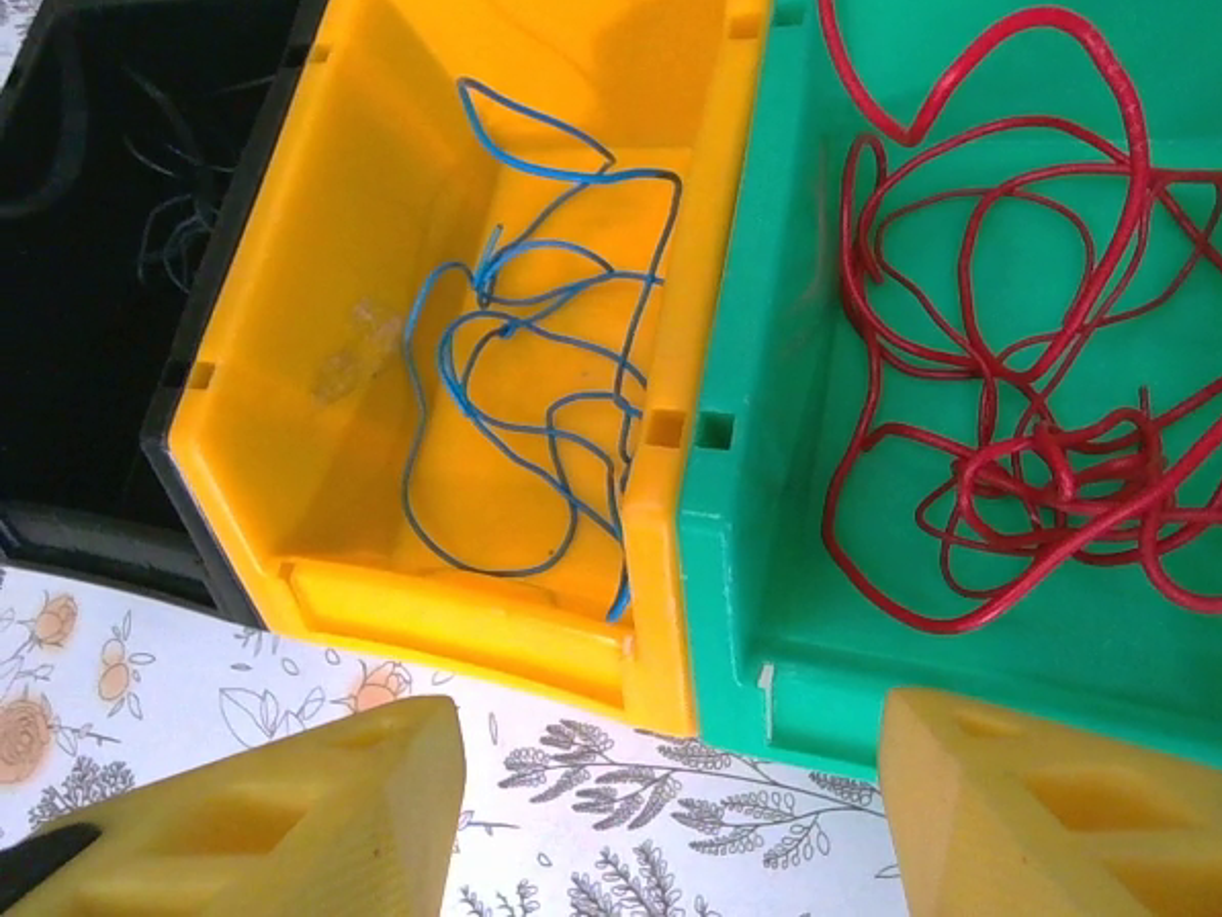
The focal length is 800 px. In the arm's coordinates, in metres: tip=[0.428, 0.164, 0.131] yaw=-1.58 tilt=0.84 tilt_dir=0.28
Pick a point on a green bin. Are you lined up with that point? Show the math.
Green bin: at (727, 613)
Spot straight below the gripper: (785, 725)
Error right in the picture ~ -0.006 m
Error up in the picture ~ 0.020 m
Picture right, in the arm's axes = (cos(yaw), sin(yaw)) = (cos(-1.58), sin(-1.58)) = (-0.009, -1.000)
Picture up, in the arm's axes = (-sin(yaw), cos(yaw)) = (1.000, -0.009)
Move = error right * picture right + error up * picture up = -0.006 * (-0.009, -1.000) + 0.020 * (1.000, -0.009) = (0.020, 0.006) m
Target = tip + move = (0.428, 0.164) + (0.020, 0.006) = (0.448, 0.170) m
Length of the move = sqrt(0.020**2 + 0.006**2) = 0.021 m
Lined up (within 0.02 m)? 0.021 >= 0.02, so no
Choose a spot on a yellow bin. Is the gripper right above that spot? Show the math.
Yellow bin: at (410, 58)
Spot straight below the gripper: (785, 725)
Error right in the picture ~ -0.095 m
Error up in the picture ~ 0.185 m
Picture right, in the arm's axes = (cos(yaw), sin(yaw)) = (cos(-1.58), sin(-1.58)) = (-0.009, -1.000)
Picture up, in the arm's axes = (-sin(yaw), cos(yaw)) = (1.000, -0.009)
Move = error right * picture right + error up * picture up = -0.095 * (-0.009, -1.000) + 0.185 * (1.000, -0.009) = (0.186, 0.093) m
Target = tip + move = (0.428, 0.164) + (0.186, 0.093) = (0.614, 0.257) m
Length of the move = sqrt(0.186**2 + 0.093**2) = 0.208 m
Lined up (within 0.02 m)? 0.208 >= 0.02, so no
